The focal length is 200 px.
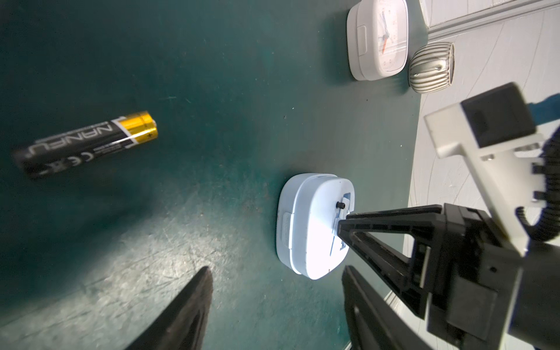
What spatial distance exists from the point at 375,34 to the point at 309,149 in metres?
0.149

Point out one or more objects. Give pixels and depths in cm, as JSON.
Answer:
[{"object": "battery", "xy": [87, 143], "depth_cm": 8.4}, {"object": "white clock", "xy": [378, 39], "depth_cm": 22.9}]

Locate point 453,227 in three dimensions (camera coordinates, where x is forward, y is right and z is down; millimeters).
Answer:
(129, 116, 36)

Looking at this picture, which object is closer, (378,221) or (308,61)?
(378,221)

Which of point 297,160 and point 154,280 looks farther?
point 297,160

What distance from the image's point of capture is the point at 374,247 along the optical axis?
172mm

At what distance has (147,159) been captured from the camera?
0.107 m

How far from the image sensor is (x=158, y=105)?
109 millimetres

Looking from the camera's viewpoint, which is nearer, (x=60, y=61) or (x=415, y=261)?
(x=60, y=61)

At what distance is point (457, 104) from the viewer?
114 mm

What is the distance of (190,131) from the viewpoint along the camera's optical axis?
4.82 inches

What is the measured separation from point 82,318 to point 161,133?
9.3 cm

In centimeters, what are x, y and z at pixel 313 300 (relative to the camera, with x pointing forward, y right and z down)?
(24.9, 4.6, 15.6)

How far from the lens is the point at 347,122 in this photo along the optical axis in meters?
0.268

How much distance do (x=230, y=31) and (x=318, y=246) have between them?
173 mm

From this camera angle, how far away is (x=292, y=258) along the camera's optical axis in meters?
0.174

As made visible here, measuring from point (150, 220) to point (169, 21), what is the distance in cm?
10.5

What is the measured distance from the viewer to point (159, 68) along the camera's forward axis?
0.352 ft
